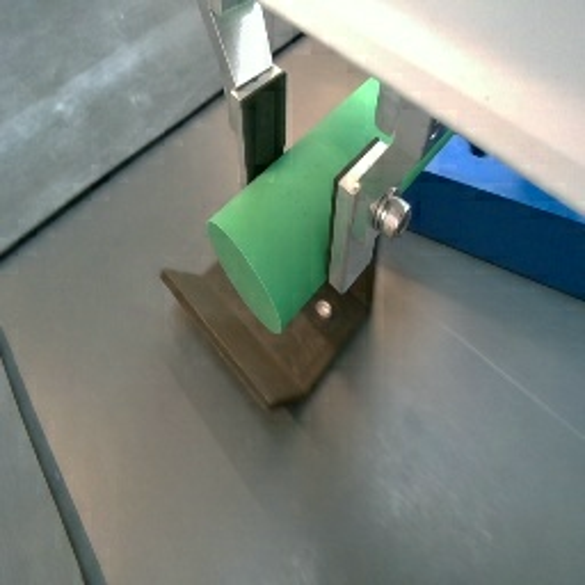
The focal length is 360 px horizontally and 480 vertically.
1. How much farther into the scene does the spot at pixel (108, 222) lie than the spot at pixel (465, 563)? Roughly is fine. Spell it out.
Sixteen centimetres
2. Checking: how far is the spot at pixel (465, 563) from the spot at pixel (229, 307)? Roughly is fine. Spell it out.
Twenty centimetres
3. Work out how far the spot at pixel (108, 222) is from the spot at pixel (453, 357). Roughly is fine. Spell it out.
Thirty-three centimetres
